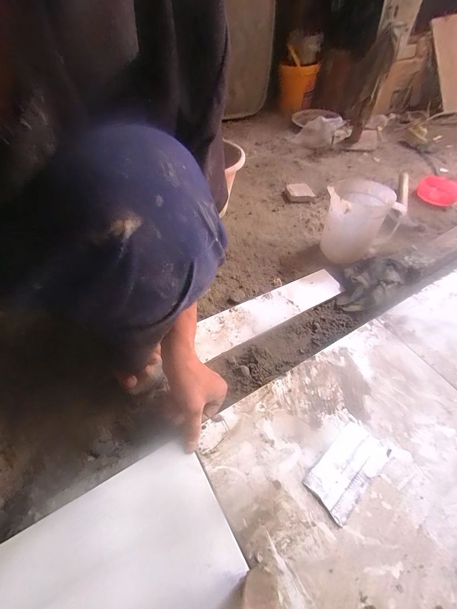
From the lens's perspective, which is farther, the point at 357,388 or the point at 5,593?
the point at 357,388

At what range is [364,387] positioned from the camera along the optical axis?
42.2 centimetres

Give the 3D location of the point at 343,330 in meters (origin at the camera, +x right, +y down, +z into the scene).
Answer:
(0.226, 0.051, 0.519)

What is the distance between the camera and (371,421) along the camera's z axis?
388 mm

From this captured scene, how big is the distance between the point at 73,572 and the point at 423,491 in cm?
41.8

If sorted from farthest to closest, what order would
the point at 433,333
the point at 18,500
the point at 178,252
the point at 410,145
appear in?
the point at 410,145 → the point at 433,333 → the point at 18,500 → the point at 178,252

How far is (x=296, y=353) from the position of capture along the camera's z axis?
490 mm

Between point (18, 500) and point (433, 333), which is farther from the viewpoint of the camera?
point (433, 333)

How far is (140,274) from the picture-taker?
0.507 ft

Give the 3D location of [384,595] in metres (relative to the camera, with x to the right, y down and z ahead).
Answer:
(0.165, 0.307, 0.279)

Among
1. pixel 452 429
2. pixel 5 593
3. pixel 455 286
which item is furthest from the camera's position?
pixel 455 286

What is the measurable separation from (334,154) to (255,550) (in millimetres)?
1226

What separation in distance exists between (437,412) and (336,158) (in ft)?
3.175

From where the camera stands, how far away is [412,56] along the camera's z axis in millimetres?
1244

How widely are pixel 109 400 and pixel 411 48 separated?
74.55 inches

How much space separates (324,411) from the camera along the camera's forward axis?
0.395 metres

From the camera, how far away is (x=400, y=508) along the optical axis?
1.063ft

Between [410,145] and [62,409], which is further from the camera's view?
[410,145]

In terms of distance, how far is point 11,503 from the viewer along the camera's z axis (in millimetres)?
347

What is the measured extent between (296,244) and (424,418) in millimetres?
461

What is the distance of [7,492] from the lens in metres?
0.357

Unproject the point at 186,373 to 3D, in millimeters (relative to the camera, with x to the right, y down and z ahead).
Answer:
(-56, 92, 350)

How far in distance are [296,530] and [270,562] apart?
0.043 m
